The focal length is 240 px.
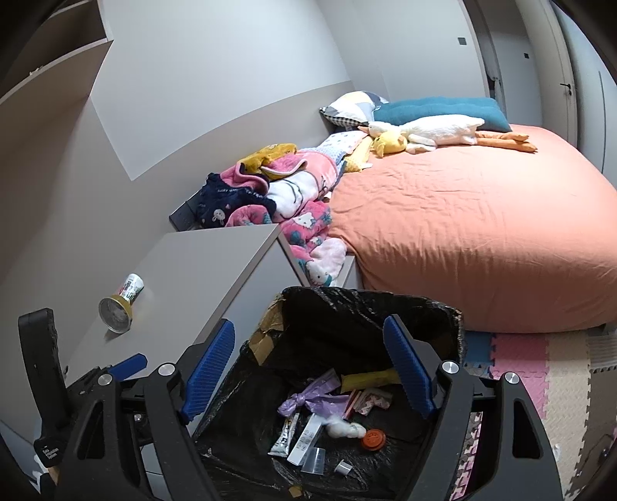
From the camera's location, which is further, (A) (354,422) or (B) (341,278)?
(B) (341,278)

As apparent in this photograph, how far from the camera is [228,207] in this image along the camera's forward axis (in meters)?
0.68

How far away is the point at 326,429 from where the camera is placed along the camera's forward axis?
1.223ft

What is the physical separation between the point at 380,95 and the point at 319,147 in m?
1.49

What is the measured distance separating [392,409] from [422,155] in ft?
3.94

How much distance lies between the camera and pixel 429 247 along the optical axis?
67.1 centimetres

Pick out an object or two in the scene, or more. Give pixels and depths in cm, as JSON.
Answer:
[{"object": "orange cap", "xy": [372, 438], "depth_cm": 32.2}, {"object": "orange-covered bed", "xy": [482, 231], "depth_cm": 60.3}, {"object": "tube", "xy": [282, 434], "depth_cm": 38.4}, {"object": "knotted purple bag", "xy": [309, 401], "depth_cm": 42.0}, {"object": "white strip", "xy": [304, 439], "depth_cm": 36.1}]

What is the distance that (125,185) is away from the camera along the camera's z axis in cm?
53.9

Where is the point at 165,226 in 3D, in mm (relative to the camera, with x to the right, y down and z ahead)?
(-487, -108, 687)

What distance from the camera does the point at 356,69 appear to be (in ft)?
6.59

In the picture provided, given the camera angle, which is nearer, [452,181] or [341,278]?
[341,278]

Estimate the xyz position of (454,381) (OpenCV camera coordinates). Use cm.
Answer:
(5.1, 4.4, 6.4)

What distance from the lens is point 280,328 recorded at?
17.23 inches

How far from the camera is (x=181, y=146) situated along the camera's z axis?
69.3 centimetres

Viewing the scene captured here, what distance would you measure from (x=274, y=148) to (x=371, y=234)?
0.55 metres

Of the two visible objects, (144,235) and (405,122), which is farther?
(405,122)

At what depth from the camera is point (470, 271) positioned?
2.013 ft

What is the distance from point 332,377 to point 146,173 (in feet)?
2.61
